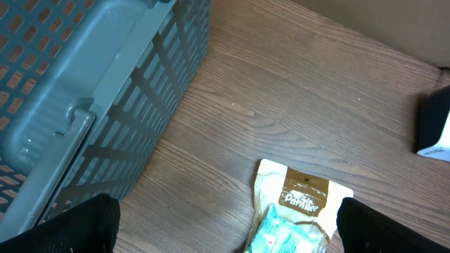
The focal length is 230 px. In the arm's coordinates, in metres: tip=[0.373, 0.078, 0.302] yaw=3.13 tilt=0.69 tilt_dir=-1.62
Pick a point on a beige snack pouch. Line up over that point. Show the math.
Beige snack pouch: pixel (299, 197)
Where the gripper would land: (218, 187)
Gap right in the image ≈ 0.125 m
Gap up in the image ≈ -0.014 m
Image right, in the arm's axes = (cos(yaw), sin(yaw)) = (cos(3.13), sin(3.13)) = (-1.000, 0.012)
Image up, in the arm's axes = (-sin(yaw), cos(yaw)) = (-0.012, -1.000)
Move = gap right * image right + gap up * image up = 0.125 * (-1.000, 0.012) + (-0.014) * (-0.012, -1.000) = (-0.125, 0.015) m
New position = tip + move = (0.373, 0.078) + (-0.125, 0.015) = (0.248, 0.093) m
Length of the move = sqrt((-0.125)^2 + 0.015^2) = 0.126 m
Lined up before the move (within 0.02 m)? 0.126 >= 0.02, so no
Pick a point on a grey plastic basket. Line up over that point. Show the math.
Grey plastic basket: pixel (102, 56)
Where the gripper would land: (218, 187)
Gap right in the image ≈ -0.225 m
Gap up in the image ≈ 0.234 m
Image right, in the arm's axes = (cos(yaw), sin(yaw)) = (cos(3.13), sin(3.13)) = (-1.000, 0.012)
Image up, in the arm's axes = (-sin(yaw), cos(yaw)) = (-0.012, -1.000)
Move = gap right * image right + gap up * image up = -0.225 * (-1.000, 0.012) + 0.234 * (-0.012, -1.000) = (0.222, -0.237) m
New position = tip + move = (0.373, 0.078) + (0.222, -0.237) = (0.595, -0.159) m
Length of the move = sqrt(0.222^2 + (-0.237)^2) = 0.325 m
Lined up before the move (within 0.02 m)? 0.325 >= 0.02, so no
